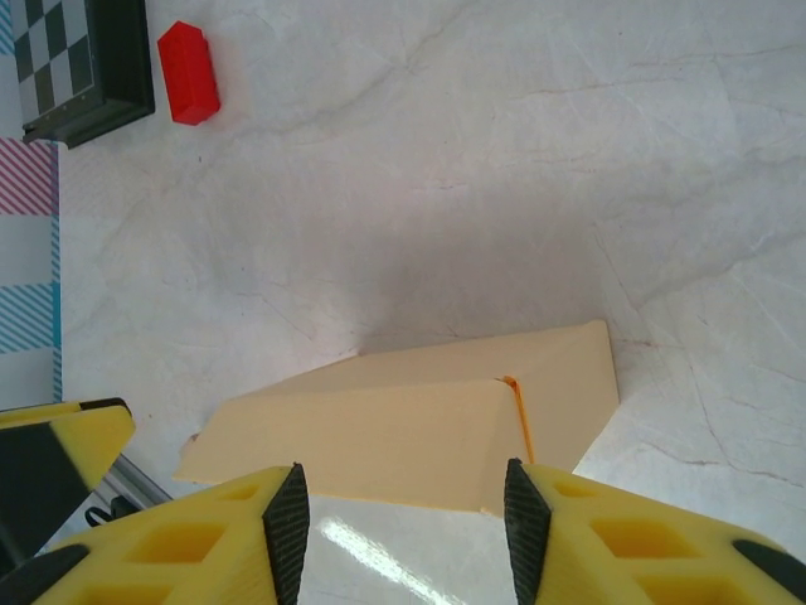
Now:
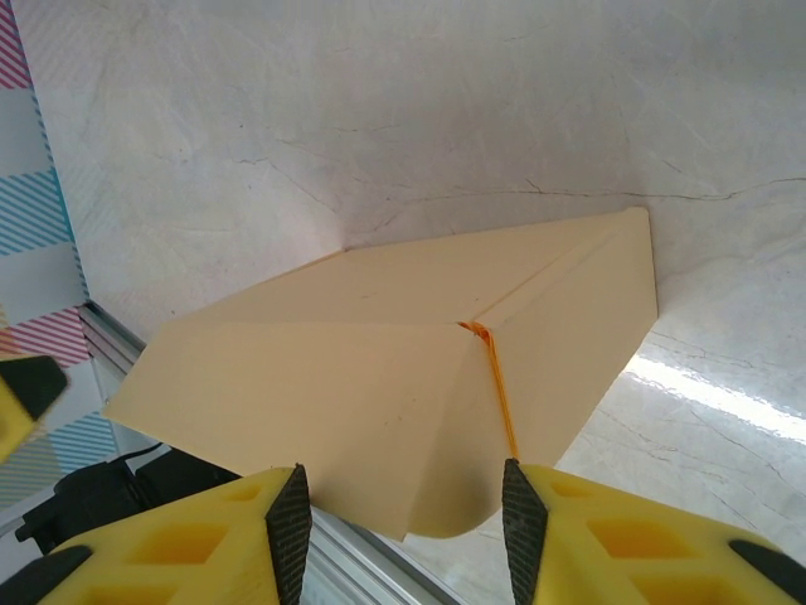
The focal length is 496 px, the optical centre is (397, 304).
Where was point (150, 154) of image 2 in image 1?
[158, 280]
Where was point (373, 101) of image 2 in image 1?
[346, 264]
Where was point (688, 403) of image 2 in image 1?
hidden
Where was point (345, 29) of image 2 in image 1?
[331, 216]
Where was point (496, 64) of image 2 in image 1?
[429, 252]
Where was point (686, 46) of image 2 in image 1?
[536, 256]
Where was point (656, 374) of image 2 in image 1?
hidden
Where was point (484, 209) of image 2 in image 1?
[419, 344]
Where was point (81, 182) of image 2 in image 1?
[83, 296]
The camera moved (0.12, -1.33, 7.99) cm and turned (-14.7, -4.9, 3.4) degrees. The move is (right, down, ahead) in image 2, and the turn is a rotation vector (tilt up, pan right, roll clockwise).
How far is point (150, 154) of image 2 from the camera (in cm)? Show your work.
In image 1: (158, 280)
Lens distortion: small
Without the rotation = (158, 280) rotated by (14.7, 4.9, -3.4) degrees = (195, 165)
Disparity in x = 195 - 150 = 45 px
Pixels from centre = 195 - 397 = -202 px
Depth = (focal length × move right - pixels from centre × move ahead) / disparity = (496 × 0.12 - (-202) × 7.99) / 45 = (59.52 - (-1613.98)) / 45 = 1673.5 / 45 = 37.2 cm
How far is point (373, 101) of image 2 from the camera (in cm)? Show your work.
In image 1: (346, 264)
Lens distortion: small
Without the rotation = (346, 264) rotated by (14.7, 4.9, -3.4) degrees = (381, 133)
Disparity in y = 133 - 101 = 32 px
Pixels from centre = 133 - 304 = -171 px
Depth = (focal length × move down - pixels from centre × move ahead) / disparity = (496 × (-1.33) - (-171) × 7.99) / 32 = (-659.68 - (-1366.29)) / 32 = 706.61 / 32 = 22.1 cm
